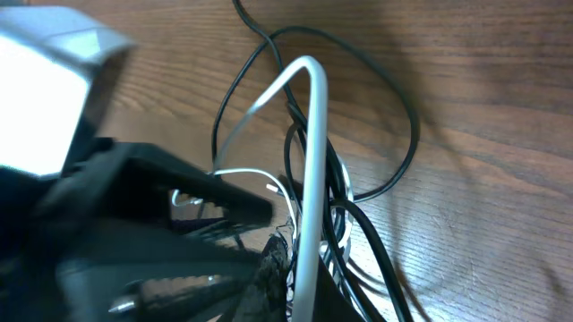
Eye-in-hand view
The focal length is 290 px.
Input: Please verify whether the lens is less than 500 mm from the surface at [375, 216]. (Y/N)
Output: Y
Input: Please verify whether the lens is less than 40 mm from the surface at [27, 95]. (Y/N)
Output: N
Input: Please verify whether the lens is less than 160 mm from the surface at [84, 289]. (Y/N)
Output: Y
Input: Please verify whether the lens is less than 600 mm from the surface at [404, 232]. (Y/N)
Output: Y
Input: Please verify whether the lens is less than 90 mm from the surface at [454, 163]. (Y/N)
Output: N
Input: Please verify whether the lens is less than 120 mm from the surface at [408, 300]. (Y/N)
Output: N
